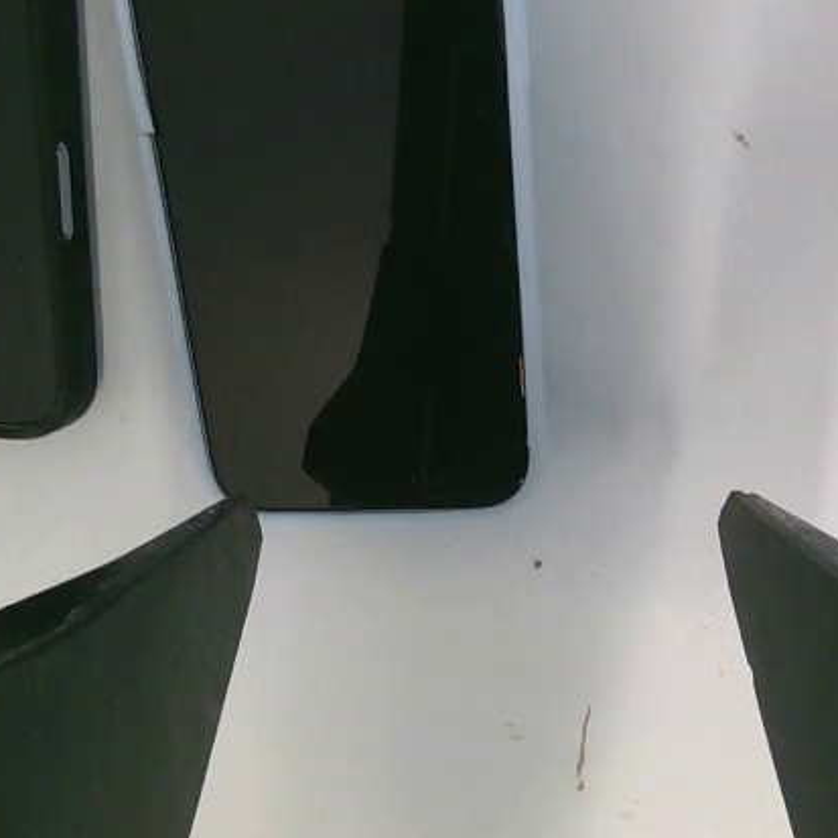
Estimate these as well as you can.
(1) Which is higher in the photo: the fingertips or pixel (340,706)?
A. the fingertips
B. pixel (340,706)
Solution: A
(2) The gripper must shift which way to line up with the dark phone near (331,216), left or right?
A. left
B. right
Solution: A
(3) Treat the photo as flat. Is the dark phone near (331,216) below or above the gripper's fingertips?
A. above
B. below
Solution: A
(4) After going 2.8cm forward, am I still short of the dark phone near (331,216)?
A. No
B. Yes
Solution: B
